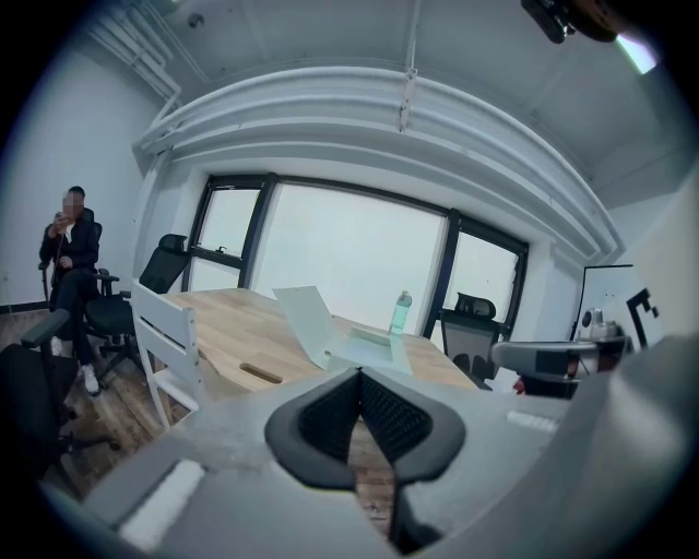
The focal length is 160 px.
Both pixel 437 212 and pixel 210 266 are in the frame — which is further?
pixel 210 266

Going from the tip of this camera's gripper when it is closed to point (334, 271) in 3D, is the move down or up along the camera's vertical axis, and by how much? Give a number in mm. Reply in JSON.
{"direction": "up", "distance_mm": 150}

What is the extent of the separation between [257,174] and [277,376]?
1788mm

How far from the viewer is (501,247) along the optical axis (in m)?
1.19

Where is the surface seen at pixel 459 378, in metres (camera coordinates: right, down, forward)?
(0.411, 0.373, 0.524)

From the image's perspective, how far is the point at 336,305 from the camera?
53.24 inches

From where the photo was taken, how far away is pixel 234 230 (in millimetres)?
1392

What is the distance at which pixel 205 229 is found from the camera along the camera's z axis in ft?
4.68

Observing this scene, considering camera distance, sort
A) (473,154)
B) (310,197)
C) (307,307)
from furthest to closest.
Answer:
1. (310,197)
2. (473,154)
3. (307,307)

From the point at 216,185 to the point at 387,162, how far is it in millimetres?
1802

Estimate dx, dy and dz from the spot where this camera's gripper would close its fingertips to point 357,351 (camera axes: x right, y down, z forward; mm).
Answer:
(7, 202, 478)

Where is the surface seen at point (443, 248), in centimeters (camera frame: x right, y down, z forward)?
(72.7, -28.0, 121.6)

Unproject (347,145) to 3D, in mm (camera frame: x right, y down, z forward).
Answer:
(-43, -996, 986)

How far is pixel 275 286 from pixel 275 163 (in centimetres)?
106.2

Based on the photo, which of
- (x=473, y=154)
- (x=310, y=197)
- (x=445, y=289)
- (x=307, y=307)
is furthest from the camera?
(x=310, y=197)

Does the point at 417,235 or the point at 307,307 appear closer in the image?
the point at 307,307

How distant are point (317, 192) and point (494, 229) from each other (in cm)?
163.3

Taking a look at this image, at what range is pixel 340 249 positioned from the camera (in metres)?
1.34

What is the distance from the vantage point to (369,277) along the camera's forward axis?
132.8 centimetres

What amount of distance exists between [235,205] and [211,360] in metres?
1.69

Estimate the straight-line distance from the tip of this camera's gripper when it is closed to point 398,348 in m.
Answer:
0.53

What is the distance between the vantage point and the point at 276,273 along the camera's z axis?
1388 mm

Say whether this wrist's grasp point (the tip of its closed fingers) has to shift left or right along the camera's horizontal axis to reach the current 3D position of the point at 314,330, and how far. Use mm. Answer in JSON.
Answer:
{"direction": "left", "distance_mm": 148}

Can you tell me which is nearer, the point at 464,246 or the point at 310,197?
the point at 464,246

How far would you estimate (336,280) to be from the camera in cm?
134.8

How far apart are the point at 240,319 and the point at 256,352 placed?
0.26 metres

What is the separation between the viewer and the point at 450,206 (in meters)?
1.17
